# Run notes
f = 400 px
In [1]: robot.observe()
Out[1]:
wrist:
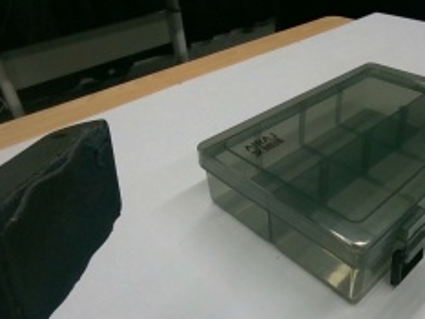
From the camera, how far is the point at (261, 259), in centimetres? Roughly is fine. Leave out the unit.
24
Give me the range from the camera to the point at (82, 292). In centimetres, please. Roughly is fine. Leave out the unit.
24
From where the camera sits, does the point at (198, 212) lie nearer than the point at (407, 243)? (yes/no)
No.
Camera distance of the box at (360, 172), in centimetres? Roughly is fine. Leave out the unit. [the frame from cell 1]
28
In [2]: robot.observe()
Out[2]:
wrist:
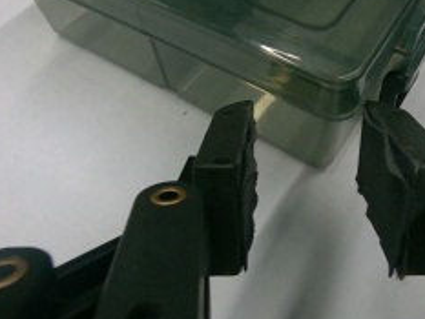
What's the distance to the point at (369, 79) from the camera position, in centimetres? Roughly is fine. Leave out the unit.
9
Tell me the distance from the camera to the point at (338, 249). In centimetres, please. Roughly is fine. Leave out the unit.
11
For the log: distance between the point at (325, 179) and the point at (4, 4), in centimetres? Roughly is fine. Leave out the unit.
16
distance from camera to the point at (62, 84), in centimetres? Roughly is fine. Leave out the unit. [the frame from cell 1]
195
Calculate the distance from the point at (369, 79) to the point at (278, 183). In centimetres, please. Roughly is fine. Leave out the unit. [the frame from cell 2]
5
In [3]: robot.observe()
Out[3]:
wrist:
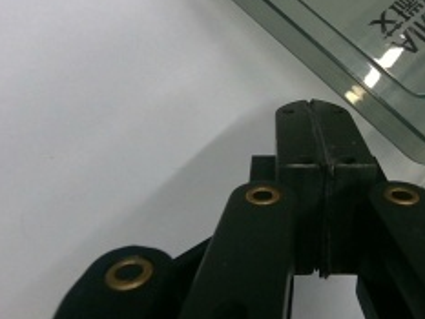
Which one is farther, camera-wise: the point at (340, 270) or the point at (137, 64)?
point at (137, 64)
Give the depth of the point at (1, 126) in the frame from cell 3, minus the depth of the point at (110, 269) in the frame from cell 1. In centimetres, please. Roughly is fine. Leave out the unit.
-13
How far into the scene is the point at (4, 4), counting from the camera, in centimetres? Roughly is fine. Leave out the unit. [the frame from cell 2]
19
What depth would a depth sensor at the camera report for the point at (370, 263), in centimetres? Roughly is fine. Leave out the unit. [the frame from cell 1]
18
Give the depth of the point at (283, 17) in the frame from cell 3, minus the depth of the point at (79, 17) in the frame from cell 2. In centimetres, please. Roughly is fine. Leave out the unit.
-3
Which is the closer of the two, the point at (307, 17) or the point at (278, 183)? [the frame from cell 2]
point at (278, 183)
